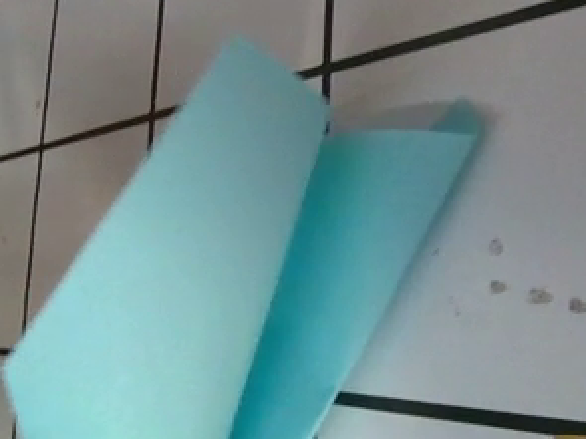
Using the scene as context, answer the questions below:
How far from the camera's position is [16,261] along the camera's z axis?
1.302ft

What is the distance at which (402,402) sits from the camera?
20.9cm

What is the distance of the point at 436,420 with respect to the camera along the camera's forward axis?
20.1 centimetres

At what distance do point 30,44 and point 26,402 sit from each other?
27.7 centimetres

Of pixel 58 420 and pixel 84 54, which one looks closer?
pixel 58 420

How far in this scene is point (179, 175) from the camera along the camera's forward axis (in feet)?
0.61

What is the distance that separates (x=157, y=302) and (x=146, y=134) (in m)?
0.14

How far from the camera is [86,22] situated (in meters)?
0.37

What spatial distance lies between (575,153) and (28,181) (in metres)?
0.29

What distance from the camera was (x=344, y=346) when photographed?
22.4 cm

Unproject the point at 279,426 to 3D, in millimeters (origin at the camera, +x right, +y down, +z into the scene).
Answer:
(-4, 61, 235)

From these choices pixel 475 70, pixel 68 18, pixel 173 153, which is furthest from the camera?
pixel 68 18

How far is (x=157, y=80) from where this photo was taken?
32.0 centimetres

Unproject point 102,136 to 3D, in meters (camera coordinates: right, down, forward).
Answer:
(-0.083, -0.037, 0.347)

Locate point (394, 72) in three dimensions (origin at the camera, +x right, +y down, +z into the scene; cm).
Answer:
(2.9, -4.3, 22.5)

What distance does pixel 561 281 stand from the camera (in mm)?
179

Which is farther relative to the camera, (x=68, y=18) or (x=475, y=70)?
(x=68, y=18)

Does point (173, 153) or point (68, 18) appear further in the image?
point (68, 18)

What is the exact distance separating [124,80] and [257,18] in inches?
3.49

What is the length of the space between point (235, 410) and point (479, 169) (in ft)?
0.31

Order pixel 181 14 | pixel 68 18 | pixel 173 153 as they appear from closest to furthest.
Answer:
pixel 173 153, pixel 181 14, pixel 68 18

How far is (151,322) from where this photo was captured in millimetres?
192

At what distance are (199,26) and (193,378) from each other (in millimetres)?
153
